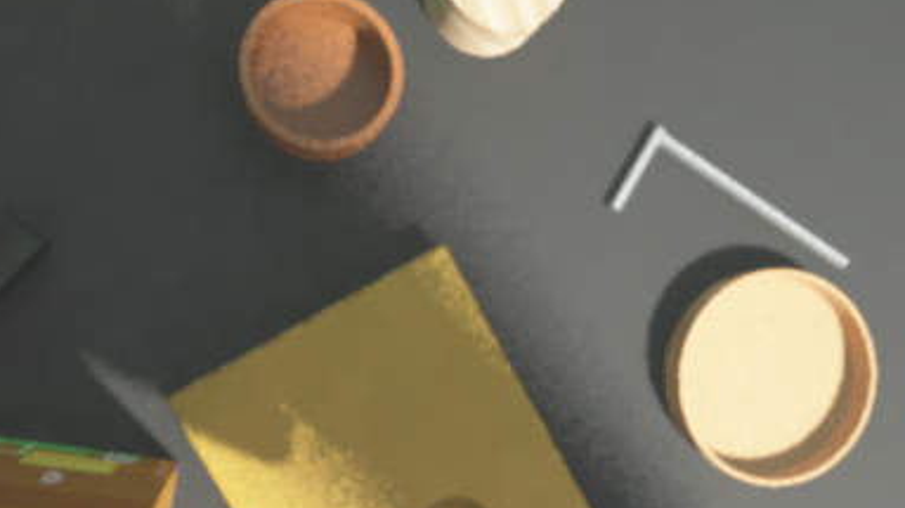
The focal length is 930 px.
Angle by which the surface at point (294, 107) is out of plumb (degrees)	90
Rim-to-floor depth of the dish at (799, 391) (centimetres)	0.7
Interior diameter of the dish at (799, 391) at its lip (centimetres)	4.8
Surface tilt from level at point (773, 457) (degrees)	1
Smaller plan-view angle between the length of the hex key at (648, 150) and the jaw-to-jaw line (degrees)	31
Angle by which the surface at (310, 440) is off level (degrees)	0
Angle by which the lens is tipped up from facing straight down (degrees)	11
